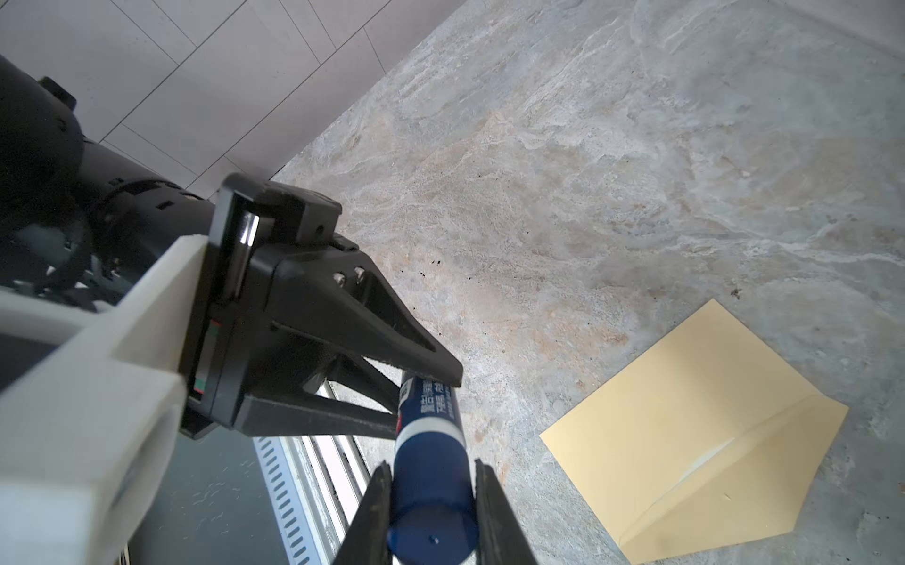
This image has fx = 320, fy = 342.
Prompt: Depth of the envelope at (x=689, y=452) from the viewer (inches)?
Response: Estimated at 11.7 inches.

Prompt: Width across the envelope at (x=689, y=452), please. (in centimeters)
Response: Somewhere near 22.1 centimeters.

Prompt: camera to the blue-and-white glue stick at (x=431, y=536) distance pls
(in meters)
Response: Approximately 0.079 meters.

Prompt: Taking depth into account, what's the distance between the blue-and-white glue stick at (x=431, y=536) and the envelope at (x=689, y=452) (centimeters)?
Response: Roughly 33.2 centimeters in a straight line.

